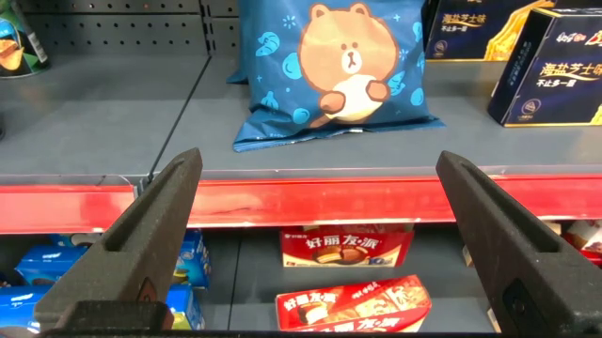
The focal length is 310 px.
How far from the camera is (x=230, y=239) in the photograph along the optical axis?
26.77 inches

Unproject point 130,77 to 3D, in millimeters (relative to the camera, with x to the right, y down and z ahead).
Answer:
(-225, -120, 402)

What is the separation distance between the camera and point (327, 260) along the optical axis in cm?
62.7

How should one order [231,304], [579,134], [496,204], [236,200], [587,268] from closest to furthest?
1. [587,268]
2. [496,204]
3. [236,200]
4. [579,134]
5. [231,304]

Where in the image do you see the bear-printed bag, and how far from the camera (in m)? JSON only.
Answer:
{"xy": [334, 70], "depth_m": 0.251}

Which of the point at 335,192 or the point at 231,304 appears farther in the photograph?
the point at 231,304

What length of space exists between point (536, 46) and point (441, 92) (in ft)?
0.358

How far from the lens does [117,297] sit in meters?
0.063

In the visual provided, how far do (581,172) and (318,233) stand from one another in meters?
0.397

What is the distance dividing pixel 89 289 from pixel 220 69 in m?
0.400

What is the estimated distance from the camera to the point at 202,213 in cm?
26.2

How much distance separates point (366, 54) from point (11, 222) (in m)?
0.331

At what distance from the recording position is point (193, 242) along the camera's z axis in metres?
0.546

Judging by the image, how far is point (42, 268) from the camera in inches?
19.85

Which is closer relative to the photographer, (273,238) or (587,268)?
(587,268)

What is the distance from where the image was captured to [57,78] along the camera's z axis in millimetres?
398

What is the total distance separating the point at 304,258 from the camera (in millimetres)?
627

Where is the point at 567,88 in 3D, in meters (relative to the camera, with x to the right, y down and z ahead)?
(0.259, -0.077, 0.295)
